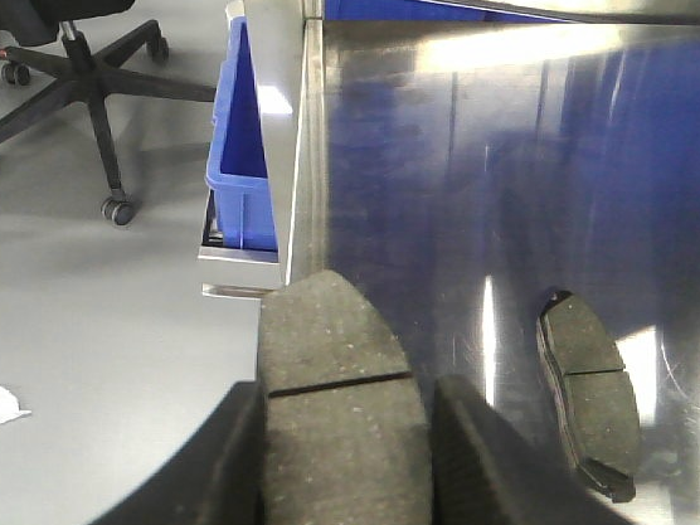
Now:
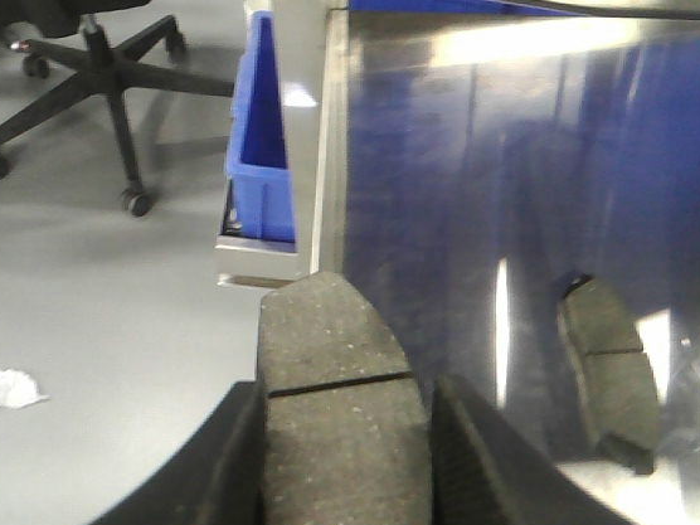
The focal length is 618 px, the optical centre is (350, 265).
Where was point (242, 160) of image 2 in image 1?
[222, 170]
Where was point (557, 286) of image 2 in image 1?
[535, 303]
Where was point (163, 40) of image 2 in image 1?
[144, 46]
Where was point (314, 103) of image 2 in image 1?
[290, 111]
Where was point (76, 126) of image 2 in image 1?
[57, 134]
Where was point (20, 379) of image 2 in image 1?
[1, 394]
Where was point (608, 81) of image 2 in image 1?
[589, 89]
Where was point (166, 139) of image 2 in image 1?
[149, 145]
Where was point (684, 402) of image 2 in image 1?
[664, 423]
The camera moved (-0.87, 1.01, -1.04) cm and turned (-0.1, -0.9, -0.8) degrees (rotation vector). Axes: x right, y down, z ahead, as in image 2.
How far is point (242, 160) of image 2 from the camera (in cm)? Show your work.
Match in image 1: (222, 170)
Lens distortion: small
Without the rotation = (222, 170) rotated by (0.1, 0.9, 0.8) degrees = (233, 167)
Parallax in x = 233 - 242 = -9 px, too small to triangulate
Depth by eye ~ 81.6 cm
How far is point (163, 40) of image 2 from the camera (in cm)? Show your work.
Match in image 1: (144, 46)
Lens distortion: small
Without the rotation = (144, 46) rotated by (0.1, 0.9, 0.8) degrees = (158, 43)
Parallax in x = 158 - 163 = -5 px, too small to triangulate
Depth by eye ~ 177.6 cm
